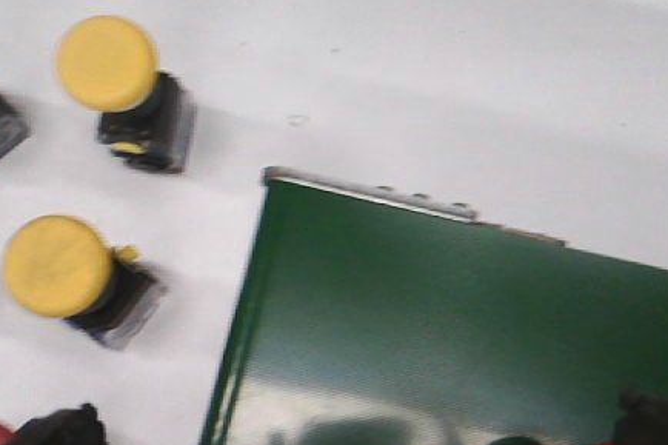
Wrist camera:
Suppose a camera move to centre the yellow button at (105, 59) is too small. Which side of centre will the yellow button at (105, 59) still be on, left or right?
A: left B: right
=> A
If this photo were cropped to just its right half, would most of the yellow button at (105, 59) survive the crop?
A: yes B: no
=> B
